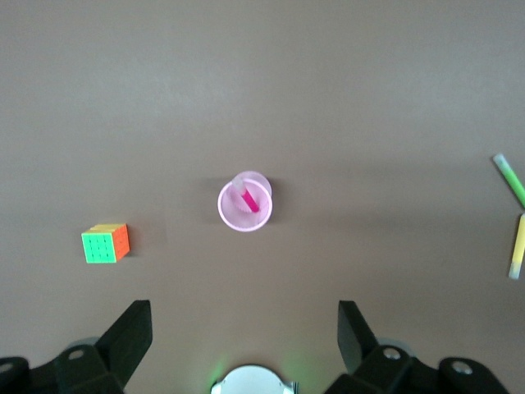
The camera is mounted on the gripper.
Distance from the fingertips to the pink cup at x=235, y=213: 42.8 centimeters.
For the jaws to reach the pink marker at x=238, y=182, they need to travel 3.3 centimeters left, 6.0 centimeters up and 35.6 centimeters forward.
